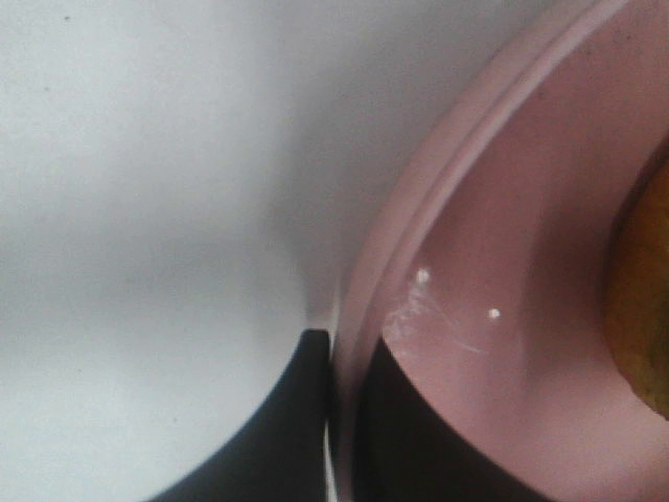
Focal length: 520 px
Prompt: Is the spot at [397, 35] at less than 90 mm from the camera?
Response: No

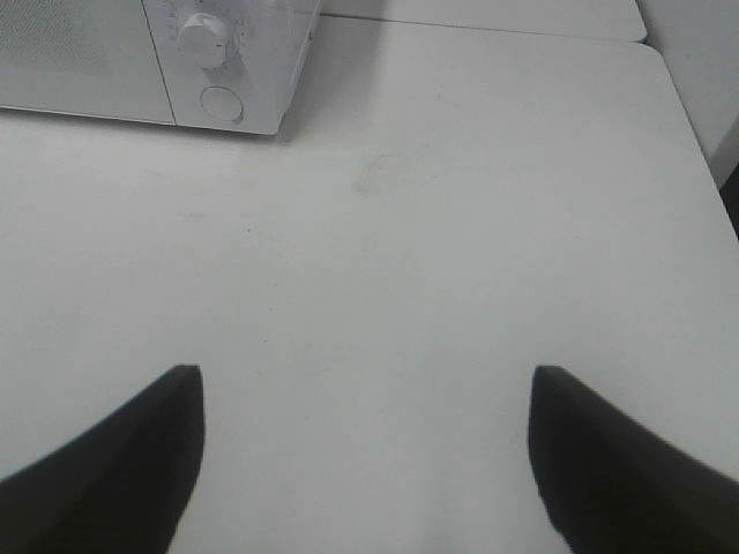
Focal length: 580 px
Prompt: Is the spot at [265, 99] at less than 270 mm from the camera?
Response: No

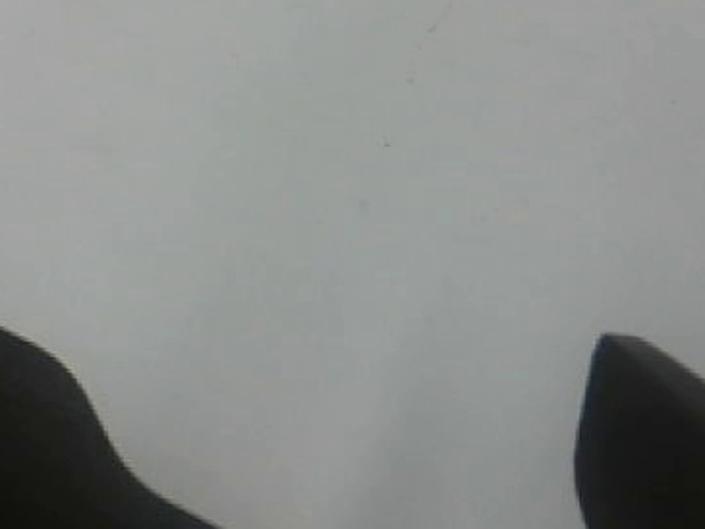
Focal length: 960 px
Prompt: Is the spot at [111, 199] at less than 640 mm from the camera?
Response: Yes

